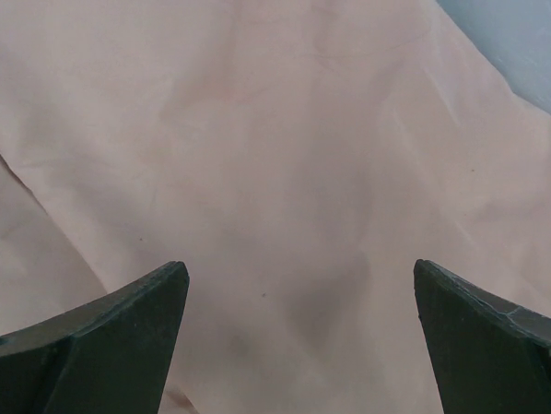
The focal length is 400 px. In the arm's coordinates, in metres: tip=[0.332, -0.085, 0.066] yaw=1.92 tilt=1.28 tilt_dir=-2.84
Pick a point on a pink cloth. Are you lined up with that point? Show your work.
Pink cloth: pixel (291, 143)
Spot straight below the gripper: (287, 290)
Offset right in the picture ~ 0.003 m
Offset up in the picture ~ 0.086 m
Picture right, in the arm's axes = (cos(yaw), sin(yaw)) = (cos(1.92), sin(1.92)) = (-0.342, 0.940)
Picture up, in the arm's axes = (-sin(yaw), cos(yaw)) = (-0.940, -0.342)
Move = offset right * picture right + offset up * picture up = 0.003 * (-0.342, 0.940) + 0.086 * (-0.940, -0.342) = (-0.082, -0.027) m
Goal = tip + move = (0.332, -0.085) + (-0.082, -0.027) = (0.250, -0.112) m
Length of the move = sqrt((-0.082)**2 + (-0.027)**2) = 0.086 m
Lined up (within 0.02 m)? 0.086 >= 0.02, so no
